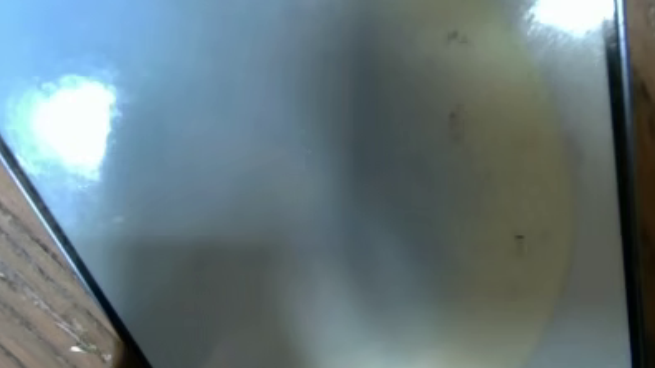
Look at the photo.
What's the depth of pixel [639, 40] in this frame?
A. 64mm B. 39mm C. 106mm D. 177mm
A
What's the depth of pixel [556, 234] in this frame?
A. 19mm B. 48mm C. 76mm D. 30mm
C
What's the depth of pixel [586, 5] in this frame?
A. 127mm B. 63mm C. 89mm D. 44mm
B
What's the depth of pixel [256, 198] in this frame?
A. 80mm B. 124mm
A
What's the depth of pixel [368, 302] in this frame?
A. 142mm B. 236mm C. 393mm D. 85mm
D
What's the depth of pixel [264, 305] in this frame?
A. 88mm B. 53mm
A
